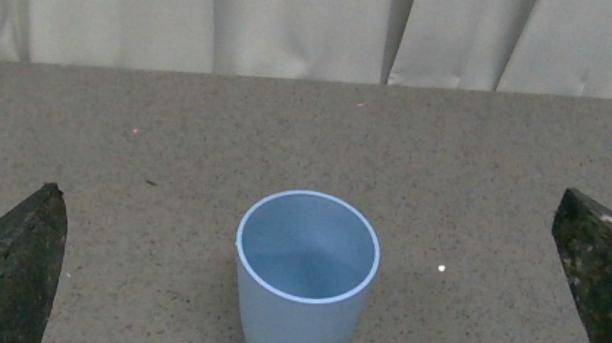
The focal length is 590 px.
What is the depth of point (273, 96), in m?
0.64
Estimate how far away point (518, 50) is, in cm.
63.9
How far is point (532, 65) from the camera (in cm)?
64.9
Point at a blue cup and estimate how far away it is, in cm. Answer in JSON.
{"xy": [306, 246], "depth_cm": 37.8}
